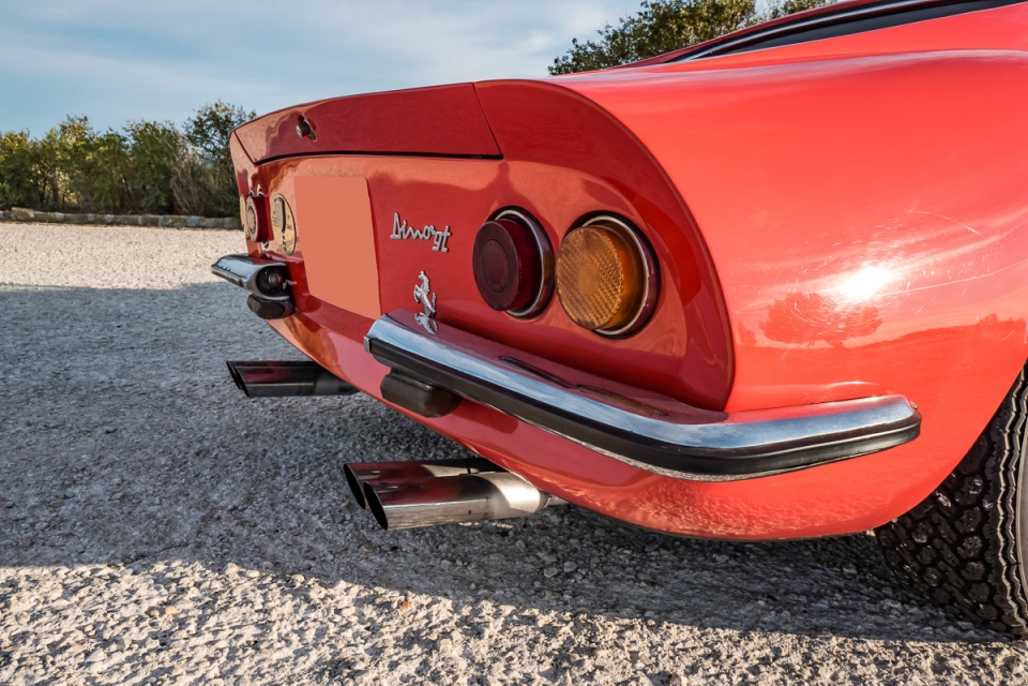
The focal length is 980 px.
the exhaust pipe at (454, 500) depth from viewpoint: 99.0 cm.
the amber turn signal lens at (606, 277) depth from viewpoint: 83.1 cm.
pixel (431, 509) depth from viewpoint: 97.7 cm.
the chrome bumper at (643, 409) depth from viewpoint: 80.4 cm.
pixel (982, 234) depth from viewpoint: 84.9 cm.
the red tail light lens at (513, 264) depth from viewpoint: 90.0 cm.
